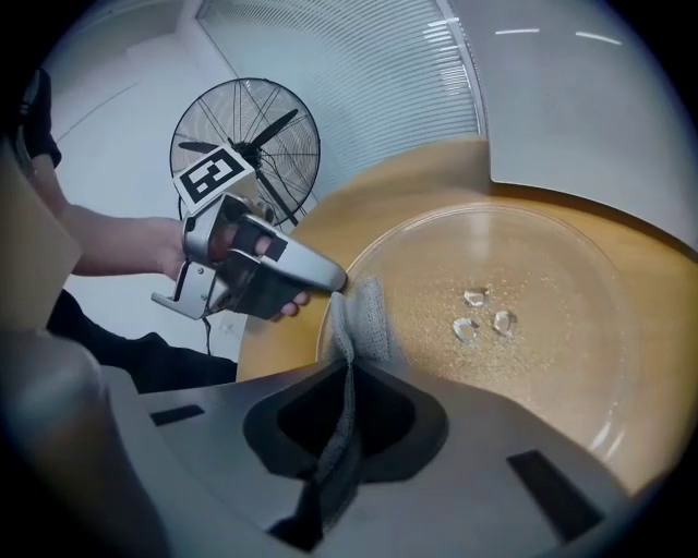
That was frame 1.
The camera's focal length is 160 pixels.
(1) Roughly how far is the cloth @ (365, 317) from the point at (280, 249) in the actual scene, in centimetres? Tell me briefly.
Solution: Approximately 8.6 centimetres.
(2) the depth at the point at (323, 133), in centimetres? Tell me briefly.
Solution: I'd estimate 73.3 centimetres.
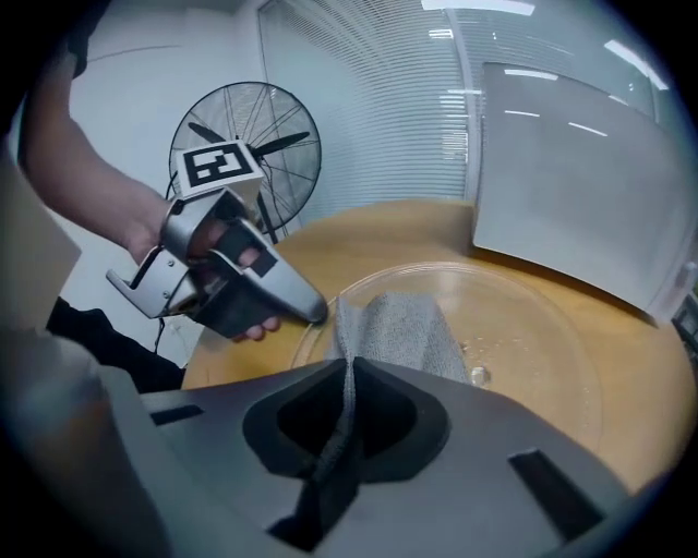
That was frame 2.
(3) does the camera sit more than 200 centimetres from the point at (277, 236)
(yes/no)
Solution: No
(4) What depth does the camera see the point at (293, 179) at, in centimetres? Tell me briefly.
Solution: The depth is 72.5 centimetres.
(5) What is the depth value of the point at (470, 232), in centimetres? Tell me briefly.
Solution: 28.5 centimetres or so.
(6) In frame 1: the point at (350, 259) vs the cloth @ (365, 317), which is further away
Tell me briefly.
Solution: the point at (350, 259)
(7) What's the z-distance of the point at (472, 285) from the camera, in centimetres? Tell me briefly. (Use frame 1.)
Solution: It's about 10.9 centimetres away.
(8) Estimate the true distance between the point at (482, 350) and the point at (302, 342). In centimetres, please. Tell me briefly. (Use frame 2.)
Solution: Straight line: 15.0 centimetres.
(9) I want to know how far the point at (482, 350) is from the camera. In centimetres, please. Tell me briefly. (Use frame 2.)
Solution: The depth is 10.3 centimetres.
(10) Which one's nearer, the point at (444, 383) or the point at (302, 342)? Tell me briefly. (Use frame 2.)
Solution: The closer one is the point at (444, 383).
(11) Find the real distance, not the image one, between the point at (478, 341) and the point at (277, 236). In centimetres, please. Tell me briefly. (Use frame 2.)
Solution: My estimate is 103.6 centimetres.
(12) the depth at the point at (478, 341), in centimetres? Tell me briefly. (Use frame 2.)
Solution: Roughly 11.1 centimetres.
